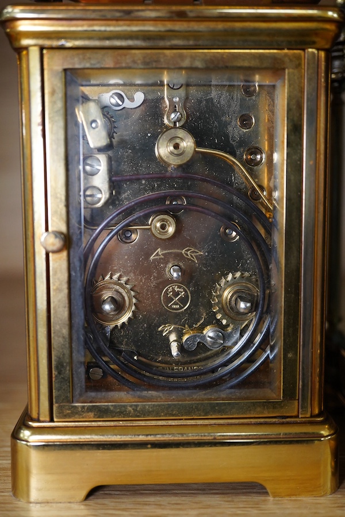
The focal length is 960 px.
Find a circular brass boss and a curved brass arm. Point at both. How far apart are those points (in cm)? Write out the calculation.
Circular brass boss: at (175, 146), depth ≈ 28.7 cm
Curved brass arm: at (239, 170), depth ≈ 28.9 cm
Offset in the image plane ≈ 2.0 cm
Depth offset = 28.9 − 28.7 = 0.2 cm
Total distance = √(offset in the image plane² + depth offset²) = √(2.0² + 0.2²) = 2.0 cm
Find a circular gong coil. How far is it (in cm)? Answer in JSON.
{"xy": [230, 298], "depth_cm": 29.3}
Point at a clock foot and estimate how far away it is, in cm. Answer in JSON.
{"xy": [173, 455], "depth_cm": 28.7}
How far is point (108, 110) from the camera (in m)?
0.28
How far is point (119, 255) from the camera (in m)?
0.29
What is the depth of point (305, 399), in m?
0.29
